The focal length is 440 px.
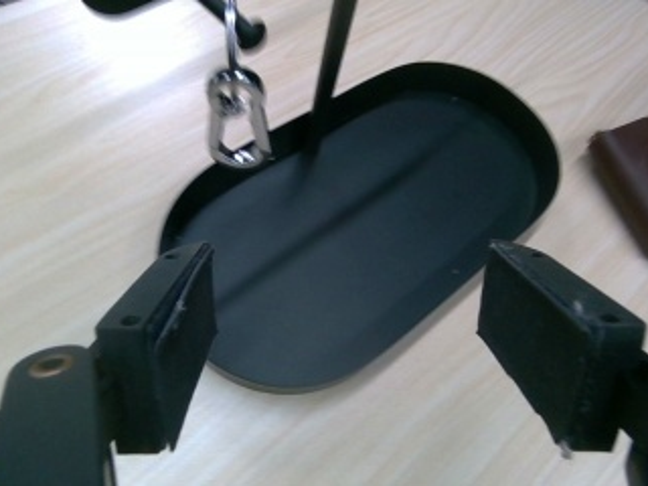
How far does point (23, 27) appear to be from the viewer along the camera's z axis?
34.2cm

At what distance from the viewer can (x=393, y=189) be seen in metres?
0.316

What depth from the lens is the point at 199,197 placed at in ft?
0.923

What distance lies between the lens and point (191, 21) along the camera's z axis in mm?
370

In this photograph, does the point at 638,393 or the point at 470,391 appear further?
the point at 470,391

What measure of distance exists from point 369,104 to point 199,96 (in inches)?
5.20

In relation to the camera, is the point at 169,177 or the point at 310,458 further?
the point at 169,177

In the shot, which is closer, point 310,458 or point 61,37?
point 310,458

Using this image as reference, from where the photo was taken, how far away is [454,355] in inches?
10.60

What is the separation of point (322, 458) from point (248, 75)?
0.638 feet

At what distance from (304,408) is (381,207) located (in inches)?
5.60

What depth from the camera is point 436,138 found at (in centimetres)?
34.2

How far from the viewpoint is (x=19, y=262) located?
25.8 centimetres

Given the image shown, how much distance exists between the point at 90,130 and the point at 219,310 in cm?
16.8

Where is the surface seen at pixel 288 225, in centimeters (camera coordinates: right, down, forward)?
(-2.4, -1.1, 29.2)

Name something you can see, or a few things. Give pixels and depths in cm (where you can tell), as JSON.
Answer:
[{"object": "ring", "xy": [237, 126]}, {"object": "tray", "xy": [363, 244], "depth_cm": 29.4}]

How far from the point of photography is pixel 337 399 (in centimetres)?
24.8

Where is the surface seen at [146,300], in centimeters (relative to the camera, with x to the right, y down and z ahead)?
(-3.0, 1.0, 7.4)
